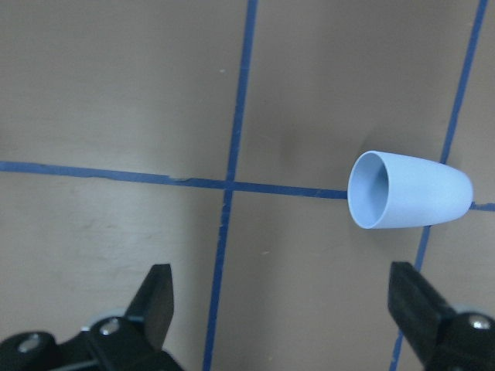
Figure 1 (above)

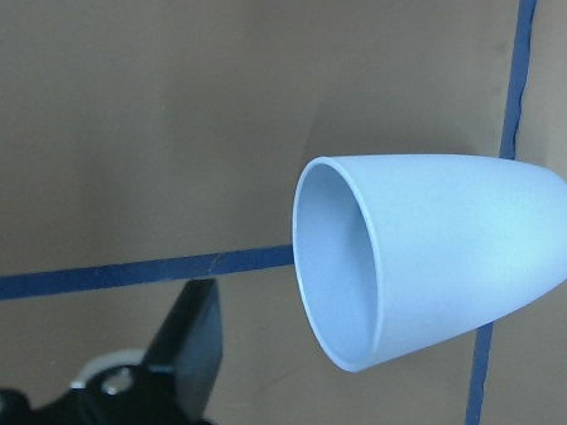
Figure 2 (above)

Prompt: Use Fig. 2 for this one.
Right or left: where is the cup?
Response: right

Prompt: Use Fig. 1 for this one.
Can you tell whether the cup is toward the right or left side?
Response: right

